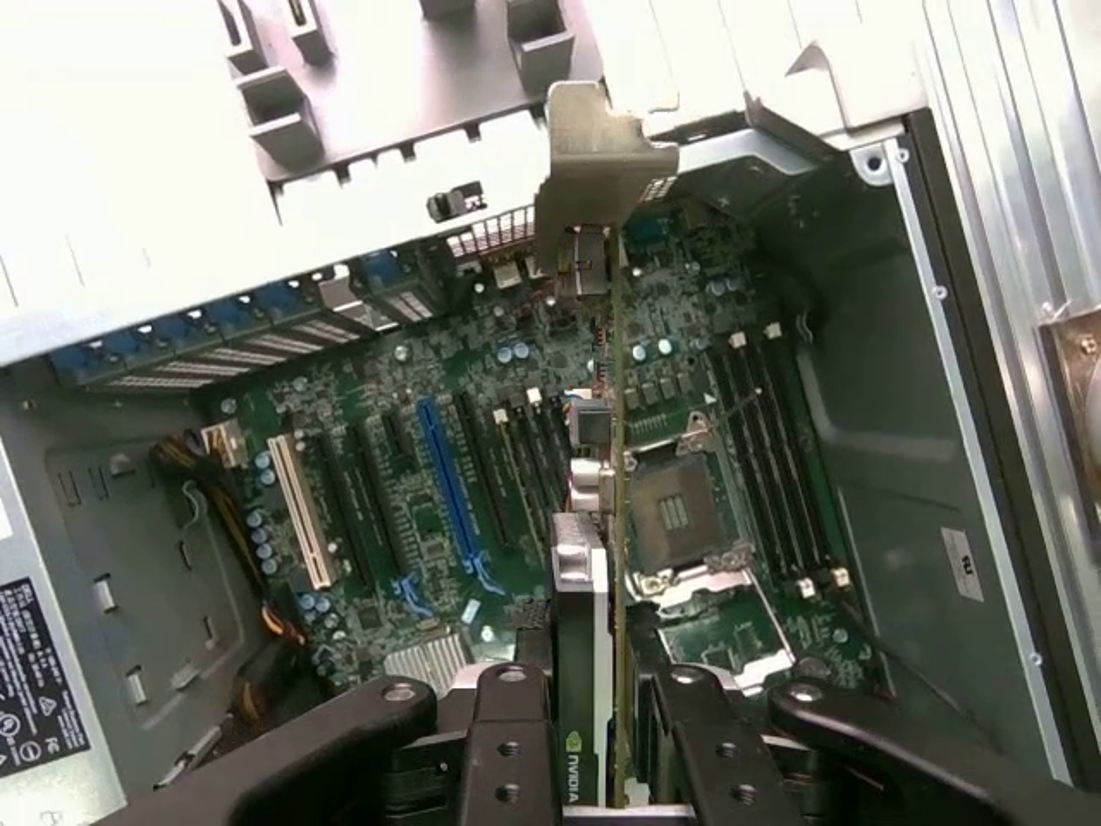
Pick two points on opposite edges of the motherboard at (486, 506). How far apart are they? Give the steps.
True size ≈ 32.1 cm
Edges: (256, 558), (813, 433)
Apparent size = √((813 - 256)² + (558 - 433)²) = 571 px
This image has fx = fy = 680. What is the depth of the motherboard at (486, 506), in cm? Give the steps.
Distance = focal length · true size / apparent size = 680 · 32.1 / 571 = 38.2 cm
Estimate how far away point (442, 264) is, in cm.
32.4
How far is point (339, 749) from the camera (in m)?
0.089
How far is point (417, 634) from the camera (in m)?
0.381
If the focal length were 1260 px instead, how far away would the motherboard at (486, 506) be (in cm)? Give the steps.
Distance = focal length · true size / apparent size = 1260 · 32.1 / 571 = 70.8 cm
